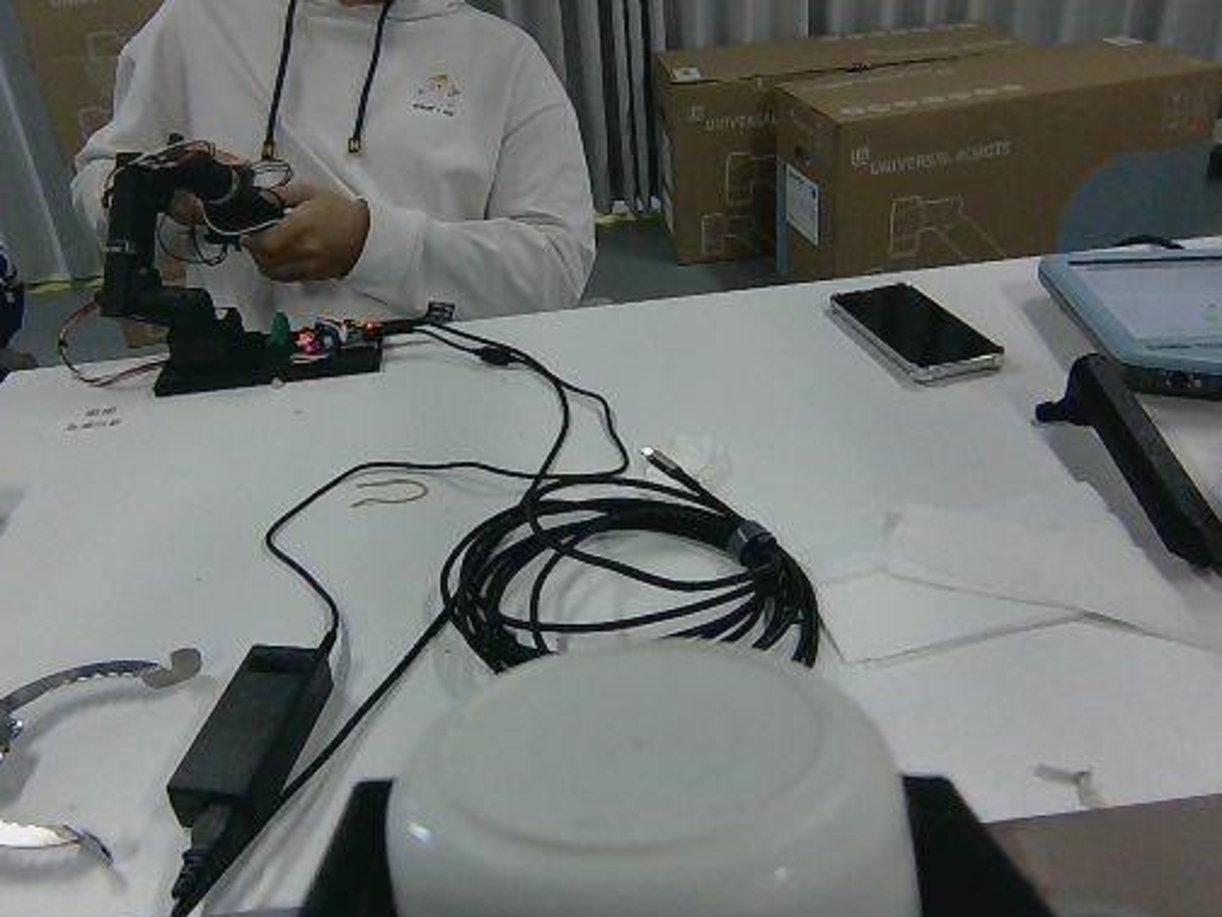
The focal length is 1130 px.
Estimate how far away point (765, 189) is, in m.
2.882
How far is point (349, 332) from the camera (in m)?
1.020
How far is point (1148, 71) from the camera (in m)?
2.510
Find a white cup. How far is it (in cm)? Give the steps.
Position in the image: (654, 823)
Edges: (388, 823), (906, 823)
Apparent size = 906 - 388 = 518 px
Physical size ≈ 5.5 cm
Distance from the camera = focal length · physical size / apparent size = 1130 · 5.5 / 518 = 12.0 cm
